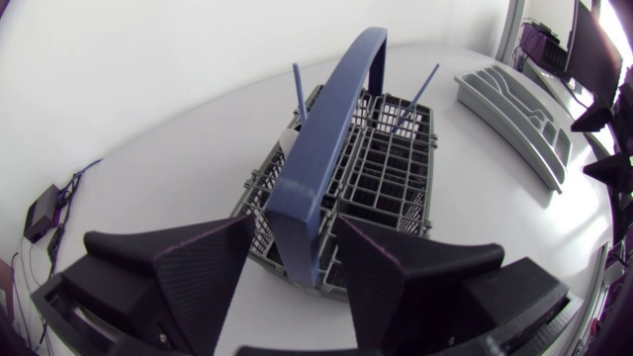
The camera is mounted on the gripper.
point (312, 347) or point (486, 216) nearer to camera
Tell me briefly.
Answer: Point (312, 347), by the look of it.
point (281, 19) or point (249, 84) nearer to camera
Tell me briefly.
Answer: Point (281, 19), by the look of it.
point (347, 313) or point (406, 68) nearer to camera
Tell me briefly.
Answer: Point (347, 313), by the look of it.
Please give distance of point (281, 19) from point (406, 68). No need to be exact. Tell me briefly.
Answer: Best guess: 35 centimetres.
From where this photo was taken, how far away is point (442, 201)? No need to be exact. Answer in a sentence.
Answer: That's 28 centimetres.
